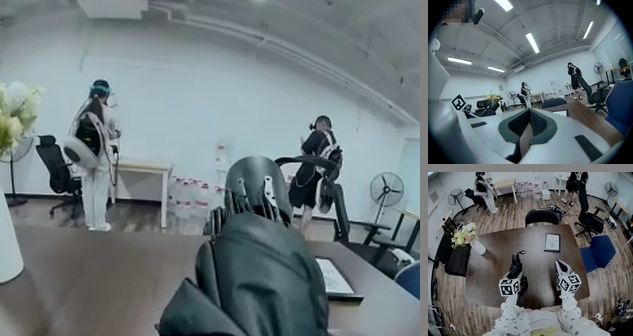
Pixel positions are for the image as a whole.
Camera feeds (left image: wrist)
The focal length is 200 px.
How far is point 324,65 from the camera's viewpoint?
111.09 inches

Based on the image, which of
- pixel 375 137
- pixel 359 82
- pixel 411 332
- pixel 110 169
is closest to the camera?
pixel 411 332

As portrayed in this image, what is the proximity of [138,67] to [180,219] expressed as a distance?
2318 millimetres

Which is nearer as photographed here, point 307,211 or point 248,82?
point 307,211

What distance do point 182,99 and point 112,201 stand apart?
1857mm

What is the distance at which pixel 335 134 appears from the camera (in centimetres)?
346.7

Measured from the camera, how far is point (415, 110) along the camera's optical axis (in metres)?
3.376

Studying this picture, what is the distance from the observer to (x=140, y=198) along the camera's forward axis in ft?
10.792

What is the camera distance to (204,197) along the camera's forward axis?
2.956 meters

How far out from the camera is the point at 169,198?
3.107 meters

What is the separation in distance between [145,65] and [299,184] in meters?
2.781

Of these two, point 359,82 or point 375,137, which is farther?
point 375,137

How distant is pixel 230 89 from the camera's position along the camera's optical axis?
3249 millimetres

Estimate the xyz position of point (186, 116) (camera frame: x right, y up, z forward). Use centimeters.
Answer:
(-35.6, 77.6, 322.8)

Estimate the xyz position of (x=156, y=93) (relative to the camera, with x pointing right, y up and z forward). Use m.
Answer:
(-0.790, 1.112, 3.170)

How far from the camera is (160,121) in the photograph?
3207mm

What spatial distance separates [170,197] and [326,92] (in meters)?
3.223
